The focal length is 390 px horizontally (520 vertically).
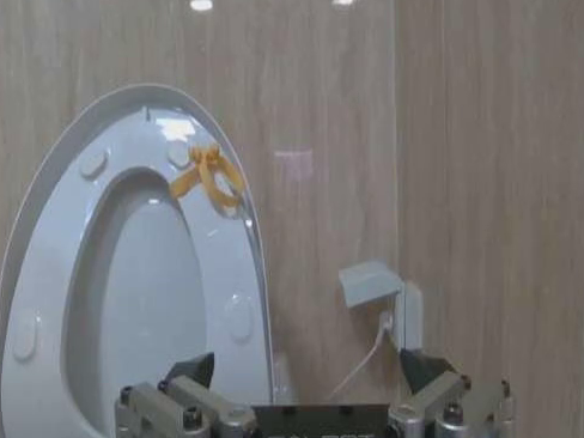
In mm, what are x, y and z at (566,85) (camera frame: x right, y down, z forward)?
(267, -97, 378)

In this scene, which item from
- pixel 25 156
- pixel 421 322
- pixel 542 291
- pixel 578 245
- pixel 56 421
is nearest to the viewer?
pixel 578 245

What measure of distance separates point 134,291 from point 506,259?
52.8 cm

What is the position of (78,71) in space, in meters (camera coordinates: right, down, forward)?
(-0.461, -0.239, 0.846)

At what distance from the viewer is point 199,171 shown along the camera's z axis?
57.1 centimetres

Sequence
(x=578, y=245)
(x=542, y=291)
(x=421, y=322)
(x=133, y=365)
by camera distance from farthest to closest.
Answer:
(x=421, y=322) > (x=133, y=365) > (x=542, y=291) > (x=578, y=245)

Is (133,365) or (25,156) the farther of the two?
(25,156)

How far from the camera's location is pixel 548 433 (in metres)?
0.403

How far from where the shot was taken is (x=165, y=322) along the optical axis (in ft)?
1.942

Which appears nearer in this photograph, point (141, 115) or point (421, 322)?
point (141, 115)

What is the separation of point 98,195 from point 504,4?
580 mm

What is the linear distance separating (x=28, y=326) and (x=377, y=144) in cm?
70.7

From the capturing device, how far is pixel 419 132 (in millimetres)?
747

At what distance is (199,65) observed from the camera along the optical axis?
85.9cm

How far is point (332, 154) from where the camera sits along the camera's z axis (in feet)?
2.907

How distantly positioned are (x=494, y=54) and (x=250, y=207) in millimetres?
355

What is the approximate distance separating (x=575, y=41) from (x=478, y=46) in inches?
6.90

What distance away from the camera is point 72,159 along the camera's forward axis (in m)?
0.598

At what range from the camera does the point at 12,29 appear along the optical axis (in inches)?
32.87

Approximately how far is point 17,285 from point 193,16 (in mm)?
532

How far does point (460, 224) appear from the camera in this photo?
1.942ft

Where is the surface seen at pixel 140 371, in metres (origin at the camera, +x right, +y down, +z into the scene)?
(-0.231, 0.174, 0.581)

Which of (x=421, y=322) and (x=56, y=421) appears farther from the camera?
(x=421, y=322)
